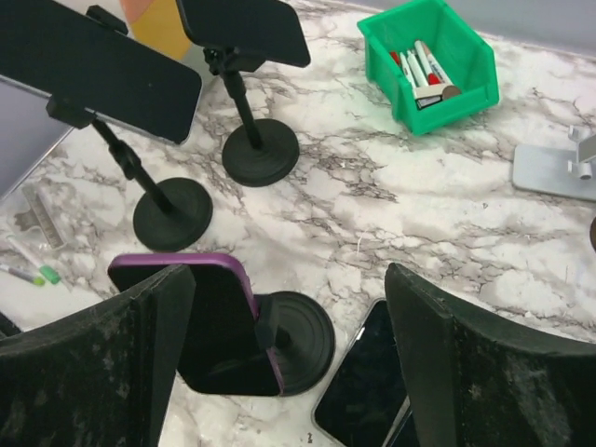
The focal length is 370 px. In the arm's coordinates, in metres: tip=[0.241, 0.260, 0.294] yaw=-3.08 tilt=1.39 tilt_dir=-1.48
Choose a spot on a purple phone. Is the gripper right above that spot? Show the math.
Purple phone: at (222, 358)
Going straight down, the gripper lands at: (340, 370)
Gap right in the picture ≈ -0.061 m
Gap up in the picture ≈ -0.015 m (measured in the arm's xy plane; from this camera angle, the point appears above the landing spot)
Picture right, in the arm's axes = (cos(yaw), sin(yaw)) = (cos(-3.08), sin(-3.08)) = (-0.998, -0.062)
Picture up, in the arm's axes = (-sin(yaw), cos(yaw)) = (0.062, -0.998)
Move = gap right × picture right + gap up × picture up = -0.061 × (-0.998, -0.062) + (-0.015) × (0.062, -0.998) = (0.060, 0.019) m
New position = tip + move = (0.241, 0.260) + (0.060, 0.019) = (0.301, 0.279) m
Distance to move = √(0.060² + 0.019²) = 0.063 m
Lined up (within 0.02 m)? 0.063 ≥ 0.02, so no
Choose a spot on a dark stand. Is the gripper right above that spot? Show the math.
Dark stand: at (294, 326)
Going straight down, the gripper lands at: (340, 370)
Gap right in the picture ≈ -0.047 m
Gap up in the picture ≈ 0.047 m
Picture right, in the arm's axes = (cos(yaw), sin(yaw)) = (cos(-3.08), sin(-3.08)) = (-0.998, -0.062)
Picture up, in the arm's axes = (-sin(yaw), cos(yaw)) = (0.062, -0.998)
Move = gap right × picture right + gap up × picture up = -0.047 × (-0.998, -0.062) + 0.047 × (0.062, -0.998) = (0.050, -0.044) m
New position = tip + move = (0.241, 0.260) + (0.050, -0.044) = (0.291, 0.216) m
Distance to move = √(0.050² + (-0.044)²) = 0.067 m
Lined up (within 0.02 m)? 0.067 ≥ 0.02, so no
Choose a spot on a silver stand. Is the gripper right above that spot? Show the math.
Silver stand: at (551, 171)
Going straight down, the gripper lands at: (340, 370)
Gap right in the picture ≈ 0.272 m
Gap up in the picture ≈ 0.213 m
Picture right, in the arm's axes = (cos(yaw), sin(yaw)) = (cos(-3.08), sin(-3.08)) = (-0.998, -0.062)
Picture up, in the arm's axes = (-sin(yaw), cos(yaw)) = (0.062, -0.998)
Move = gap right × picture right + gap up × picture up = 0.272 × (-0.998, -0.062) + 0.213 × (0.062, -0.998) = (-0.258, -0.229) m
New position = tip + move = (0.241, 0.260) + (-0.258, -0.229) = (-0.017, 0.031) m
Distance to move = √((-0.258)² + (-0.229)²) = 0.345 m
Lined up (within 0.02 m)? 0.345 ≥ 0.02, so no
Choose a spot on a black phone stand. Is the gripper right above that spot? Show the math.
Black phone stand: at (172, 214)
Going straight down, the gripper lands at: (340, 370)
Gap right in the picture ≈ -0.208 m
Gap up in the picture ≈ 0.199 m
Picture right, in the arm's axes = (cos(yaw), sin(yaw)) = (cos(-3.08), sin(-3.08)) = (-0.998, -0.062)
Picture up, in the arm's axes = (-sin(yaw), cos(yaw)) = (0.062, -0.998)
Move = gap right × picture right + gap up × picture up = -0.208 × (-0.998, -0.062) + 0.199 × (0.062, -0.998) = (0.220, -0.186) m
New position = tip + move = (0.241, 0.260) + (0.220, -0.186) = (0.461, 0.074) m
Distance to move = √(0.220² + (-0.186)²) = 0.288 m
Lined up (within 0.02 m)? 0.288 ≥ 0.02, so no
